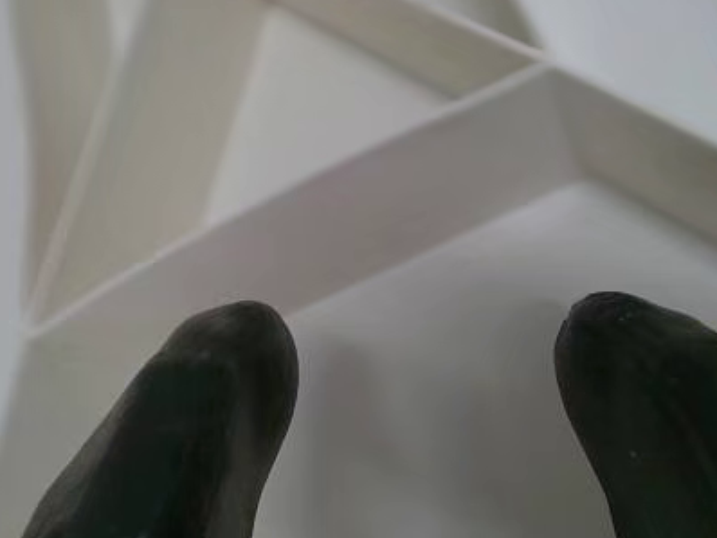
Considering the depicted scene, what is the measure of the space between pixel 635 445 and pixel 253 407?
0.134 ft

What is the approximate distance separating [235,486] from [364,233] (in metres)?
0.064

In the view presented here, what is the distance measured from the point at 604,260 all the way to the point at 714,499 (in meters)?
0.062

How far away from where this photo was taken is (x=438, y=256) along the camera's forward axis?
0.130 metres

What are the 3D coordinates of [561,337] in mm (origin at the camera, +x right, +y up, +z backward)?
(27, -9, -96)

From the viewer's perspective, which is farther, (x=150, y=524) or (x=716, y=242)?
(x=716, y=242)

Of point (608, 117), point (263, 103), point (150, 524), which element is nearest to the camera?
point (150, 524)

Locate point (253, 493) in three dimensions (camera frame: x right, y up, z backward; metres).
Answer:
(-0.012, -0.025, -0.079)

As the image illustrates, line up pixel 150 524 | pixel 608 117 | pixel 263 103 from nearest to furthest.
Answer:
pixel 150 524
pixel 608 117
pixel 263 103

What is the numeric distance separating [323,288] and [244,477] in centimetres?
6.4

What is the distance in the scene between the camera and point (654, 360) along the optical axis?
7.3cm

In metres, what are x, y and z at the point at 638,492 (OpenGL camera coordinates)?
(0.030, -0.024, -0.077)

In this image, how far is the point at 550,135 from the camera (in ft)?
0.371

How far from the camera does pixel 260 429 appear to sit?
0.081 m

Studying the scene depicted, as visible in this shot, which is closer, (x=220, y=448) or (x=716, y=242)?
(x=220, y=448)

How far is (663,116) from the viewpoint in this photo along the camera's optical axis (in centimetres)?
9.8

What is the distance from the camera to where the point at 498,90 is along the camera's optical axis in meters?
0.106

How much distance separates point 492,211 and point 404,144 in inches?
0.91

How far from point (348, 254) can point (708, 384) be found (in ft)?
0.235

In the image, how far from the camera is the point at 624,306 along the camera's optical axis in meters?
0.086

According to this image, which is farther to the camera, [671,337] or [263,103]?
[263,103]

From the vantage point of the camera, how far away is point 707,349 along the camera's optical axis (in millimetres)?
73

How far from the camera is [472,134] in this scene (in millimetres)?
111
